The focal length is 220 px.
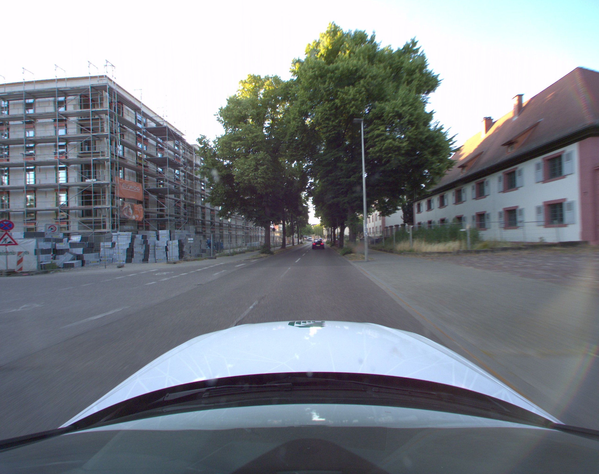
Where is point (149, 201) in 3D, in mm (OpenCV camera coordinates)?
(-17074, -3780, 24826)

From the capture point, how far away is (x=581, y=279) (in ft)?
19.6

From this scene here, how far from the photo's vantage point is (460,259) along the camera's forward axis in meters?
11.5

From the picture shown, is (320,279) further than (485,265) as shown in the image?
No

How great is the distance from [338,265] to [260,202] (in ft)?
47.8

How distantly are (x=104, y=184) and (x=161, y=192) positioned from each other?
5.17 meters

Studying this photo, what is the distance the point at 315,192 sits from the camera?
34450 millimetres

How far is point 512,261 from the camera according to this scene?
9.48 metres

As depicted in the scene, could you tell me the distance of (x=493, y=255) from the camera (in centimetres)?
1230

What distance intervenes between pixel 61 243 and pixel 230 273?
1349 cm

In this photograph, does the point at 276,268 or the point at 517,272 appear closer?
the point at 517,272

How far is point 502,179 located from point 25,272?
1310 inches

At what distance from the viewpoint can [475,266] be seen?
8970mm

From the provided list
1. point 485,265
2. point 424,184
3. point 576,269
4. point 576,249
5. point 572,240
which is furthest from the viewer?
point 424,184

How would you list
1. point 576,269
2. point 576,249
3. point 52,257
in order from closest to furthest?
1. point 576,269
2. point 576,249
3. point 52,257

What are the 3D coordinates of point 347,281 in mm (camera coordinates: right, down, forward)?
(1465, 1507, 7510)

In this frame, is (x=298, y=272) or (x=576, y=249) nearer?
(x=298, y=272)

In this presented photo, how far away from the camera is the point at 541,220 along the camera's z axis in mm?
15198

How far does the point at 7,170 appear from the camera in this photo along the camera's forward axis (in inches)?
806

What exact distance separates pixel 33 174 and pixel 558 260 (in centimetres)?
3519

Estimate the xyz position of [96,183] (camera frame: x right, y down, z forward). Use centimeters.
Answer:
(-1731, -426, 1872)

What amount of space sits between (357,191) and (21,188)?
29220 millimetres

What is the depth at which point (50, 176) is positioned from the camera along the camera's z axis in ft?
66.6
